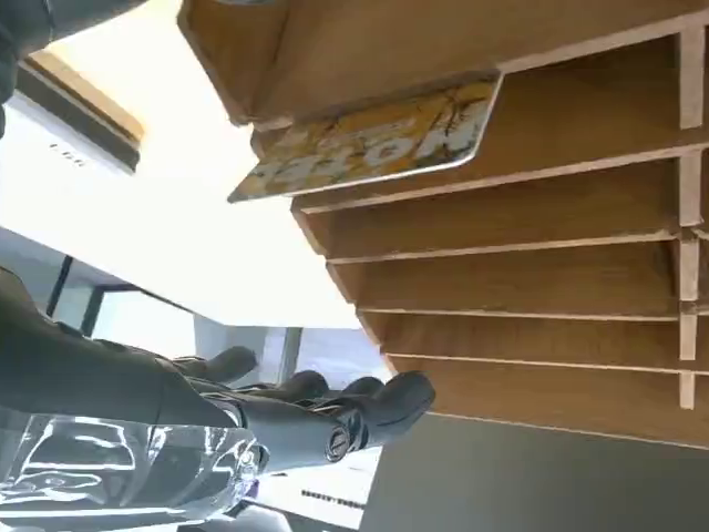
The estimated depth of the point at x=310, y=299 from the camera is 58 centimetres.
For the yellow printed card at x=377, y=143 versus the point at x=479, y=180, closer to the camera is the yellow printed card at x=377, y=143.
The range from the camera to the point at x=252, y=283 is 54 centimetres.
In camera coordinates, the point at x=605, y=210 has a depth of 12 centimetres.
The point at x=688, y=77 has a depth from the camera of 9 centimetres.
